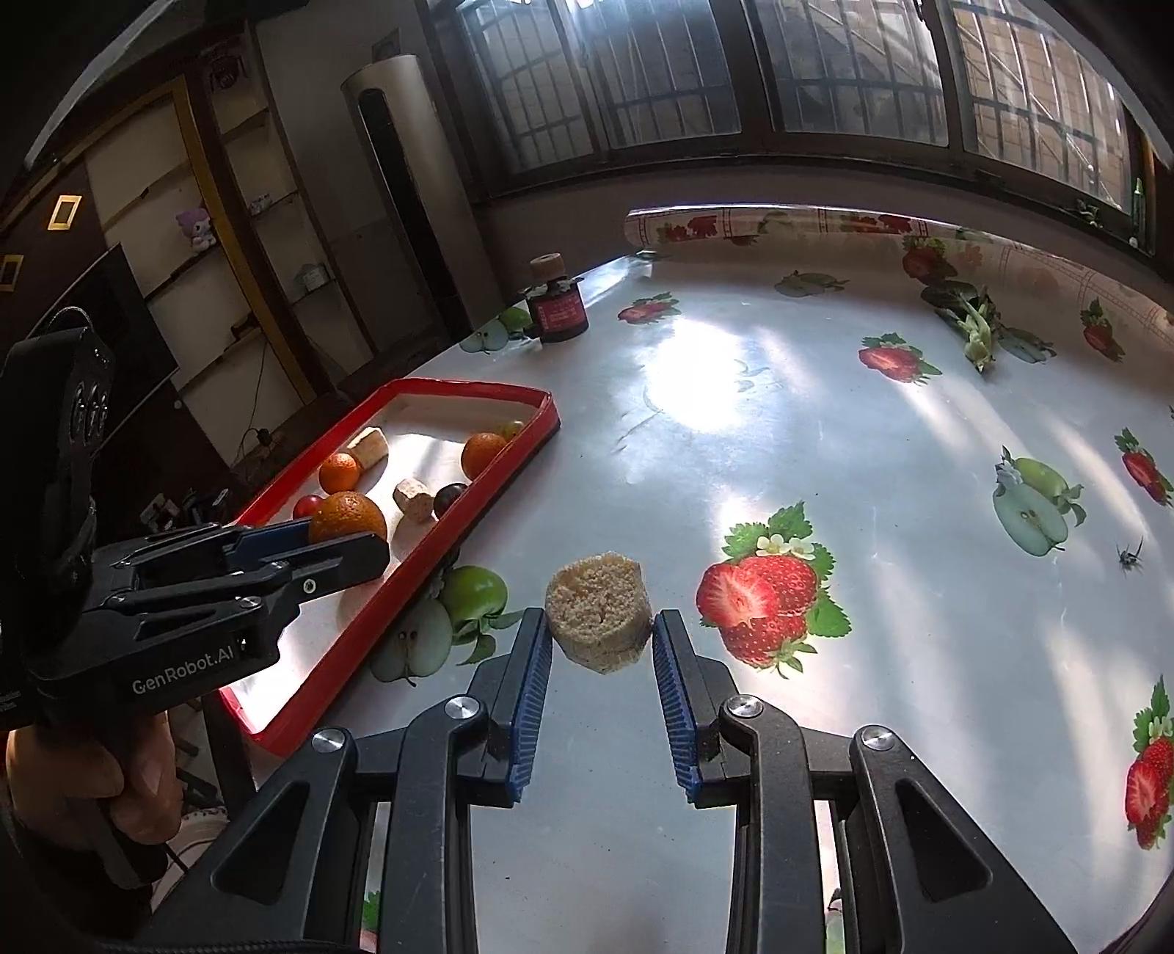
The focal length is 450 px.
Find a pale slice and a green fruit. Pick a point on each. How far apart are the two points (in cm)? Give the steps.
Pale slice: pixel (596, 601), depth ≈ 11.0 cm
Green fruit: pixel (475, 591), depth ≈ 24.3 cm
Difference in the image plane ≈ 7.2 cm
Depth difference = 24.3 - 11.0 = 13.3 cm
Straight-line distance = sqrt(difference in the image plane^2 + depth difference^2) = sqrt(7.2^2 + 13.3^2) = 15.1 cm
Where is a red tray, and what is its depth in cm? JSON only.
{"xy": [446, 422], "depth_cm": 37.4}
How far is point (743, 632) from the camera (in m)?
0.19
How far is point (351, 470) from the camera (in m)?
0.32
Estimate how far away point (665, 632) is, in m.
0.11
